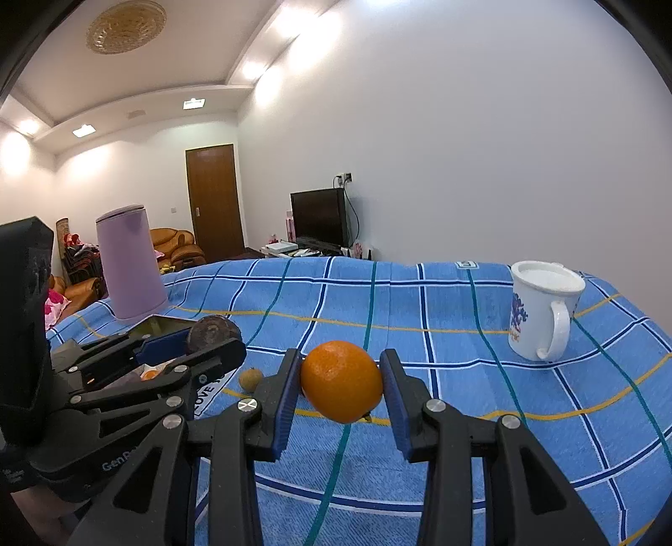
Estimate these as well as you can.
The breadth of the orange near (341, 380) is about 34 mm.
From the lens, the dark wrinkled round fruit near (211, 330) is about 151 mm away.
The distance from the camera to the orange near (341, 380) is 103 mm.
